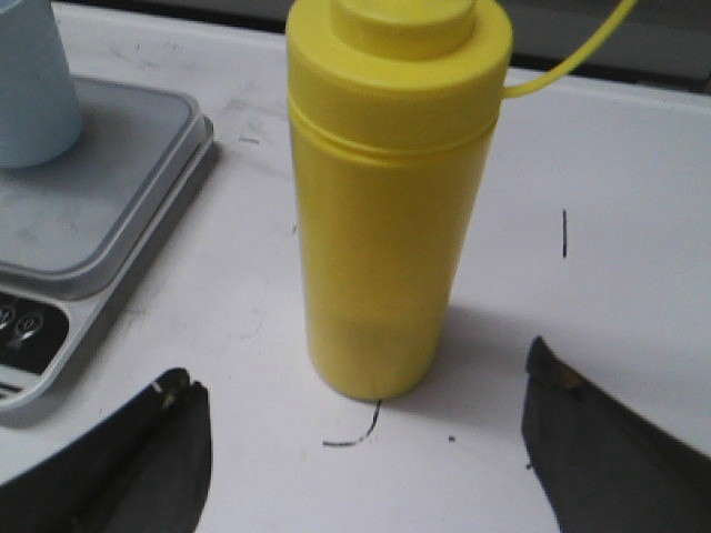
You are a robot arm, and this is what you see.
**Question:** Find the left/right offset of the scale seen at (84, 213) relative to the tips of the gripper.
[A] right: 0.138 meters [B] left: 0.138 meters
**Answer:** [B]

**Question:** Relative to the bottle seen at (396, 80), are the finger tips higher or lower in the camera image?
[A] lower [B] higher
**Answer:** [A]

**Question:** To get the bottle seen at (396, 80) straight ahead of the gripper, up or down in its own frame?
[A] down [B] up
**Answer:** [B]

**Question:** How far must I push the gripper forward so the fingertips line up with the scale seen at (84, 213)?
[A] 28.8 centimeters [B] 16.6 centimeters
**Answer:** [B]

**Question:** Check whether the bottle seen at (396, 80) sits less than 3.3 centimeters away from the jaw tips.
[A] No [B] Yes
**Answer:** [A]

